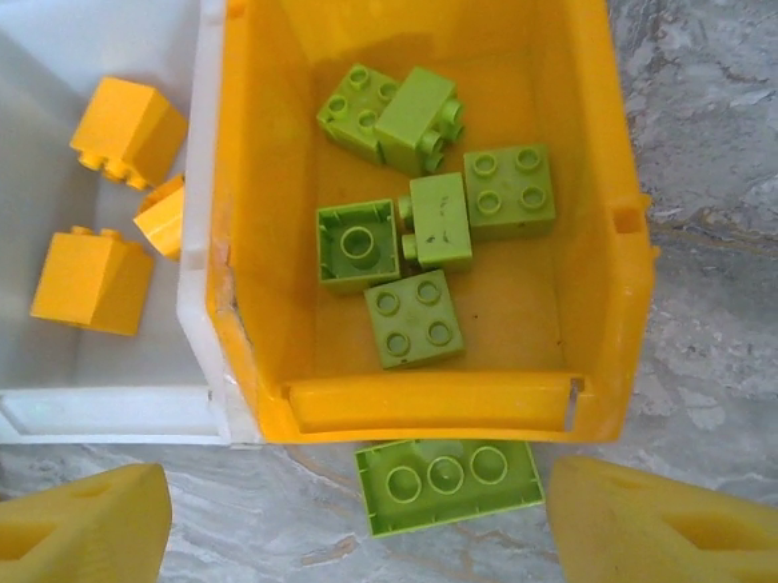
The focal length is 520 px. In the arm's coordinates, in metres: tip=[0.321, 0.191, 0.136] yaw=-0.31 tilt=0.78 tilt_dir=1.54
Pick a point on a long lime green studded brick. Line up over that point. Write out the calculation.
Long lime green studded brick: at (447, 483)
Spot straight below the gripper: (434, 465)
Error right in the picture ≈ 0.004 m
Error up in the picture ≈ -0.006 m
Picture right, in the arm's axes = (cos(yaw), sin(yaw)) = (cos(-0.31), sin(-0.31)) = (0.952, -0.305)
Picture up, in the arm's axes = (-sin(yaw), cos(yaw)) = (0.305, 0.952)
Move = error right · picture right + error up · picture up = 0.004 · (0.952, -0.305) + (-0.006) · (0.305, 0.952) = (0.002, -0.007) m
New position = tip + move = (0.321, 0.191) + (0.002, -0.007) = (0.323, 0.184) m
Length of the move = √(0.002² + (-0.007)²) = 0.007 m
Lined up before moving (within 0.02 m)? 0.007 < 0.02, so yes
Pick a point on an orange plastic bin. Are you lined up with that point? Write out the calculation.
Orange plastic bin: at (431, 406)
Spot straight below the gripper: (434, 465)
Error right in the picture ≈ 0.004 m
Error up in the picture ≈ 0.020 m
Picture right, in the arm's axes = (cos(yaw), sin(yaw)) = (cos(-0.31), sin(-0.31)) = (0.952, -0.305)
Picture up, in the arm's axes = (-sin(yaw), cos(yaw)) = (0.305, 0.952)
Move = error right · picture right + error up · picture up = 0.004 · (0.952, -0.305) + 0.020 · (0.305, 0.952) = (0.010, 0.018) m
New position = tip + move = (0.321, 0.191) + (0.010, 0.018) = (0.331, 0.209) m
Length of the move = √(0.010² + 0.018²) = 0.021 m
Lined up (within 0.02 m)? 0.021 ≥ 0.02, so no
